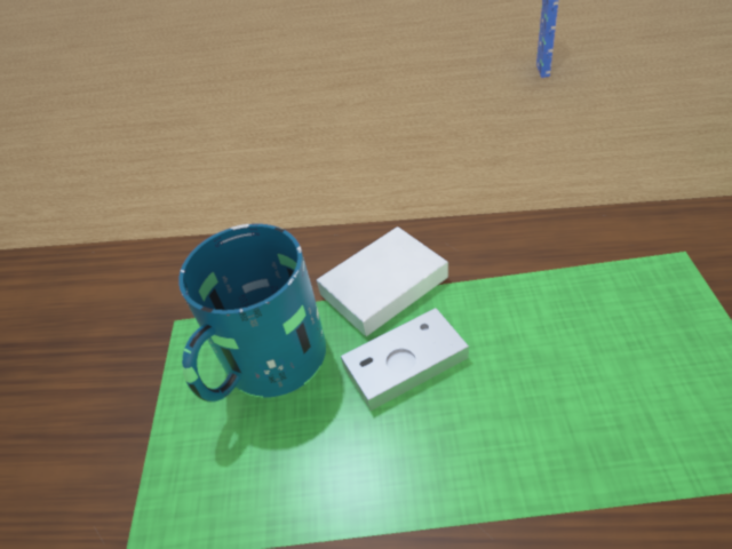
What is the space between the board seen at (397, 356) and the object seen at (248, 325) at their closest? 1.8 cm
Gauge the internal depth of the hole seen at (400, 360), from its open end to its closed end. 0.4 cm
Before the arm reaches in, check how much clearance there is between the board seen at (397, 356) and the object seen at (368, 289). 1.7 cm
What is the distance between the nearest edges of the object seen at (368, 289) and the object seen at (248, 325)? 2.2 cm
